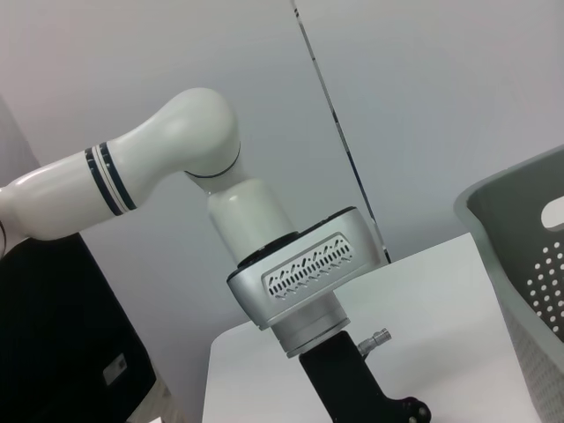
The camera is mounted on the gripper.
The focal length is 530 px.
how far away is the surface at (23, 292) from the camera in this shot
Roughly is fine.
766 mm.
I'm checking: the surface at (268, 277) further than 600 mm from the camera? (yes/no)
No.
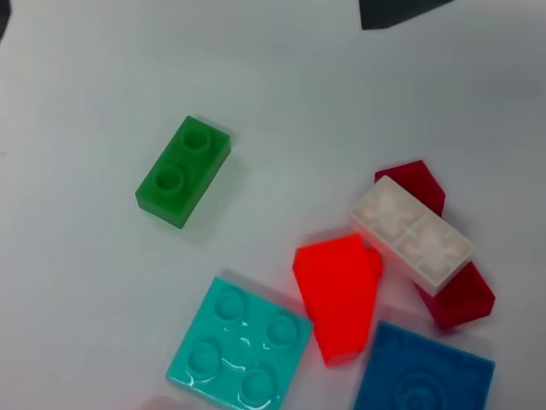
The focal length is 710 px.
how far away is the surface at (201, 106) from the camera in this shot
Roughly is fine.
235 mm.
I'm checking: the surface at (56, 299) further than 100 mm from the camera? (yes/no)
Yes.
